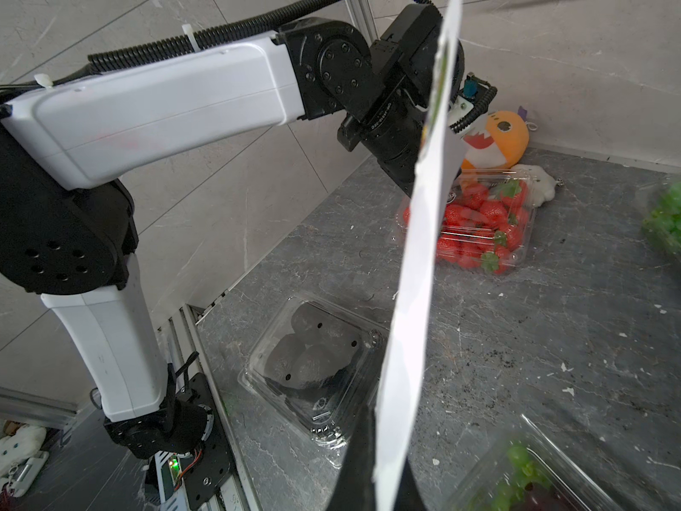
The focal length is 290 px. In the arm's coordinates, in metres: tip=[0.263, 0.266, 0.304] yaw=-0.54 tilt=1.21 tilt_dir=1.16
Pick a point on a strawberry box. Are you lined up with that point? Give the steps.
Strawberry box: pixel (484, 235)
Going straight down, the gripper lands at: (473, 495)
Offset right in the image: about 0.081 m
Offset up in the image: about 0.282 m
Image right, in the arm's axes = (cos(yaw), sin(yaw)) = (cos(-0.54), sin(-0.54)) = (0.858, -0.514)
Image up, in the arm's axes = (-sin(yaw), cos(yaw)) = (0.514, 0.858)
Move = offset right * image right + offset up * image up = 0.081 * (0.858, -0.514) + 0.282 * (0.514, 0.858) = (0.214, 0.200) m
New position = tip + move = (0.263, 0.266) + (0.214, 0.200) = (0.477, 0.466) m
Distance to move = sqrt(0.214^2 + 0.200^2) = 0.293 m
Lined up (within 0.02 m)? 0.293 >= 0.02, so no
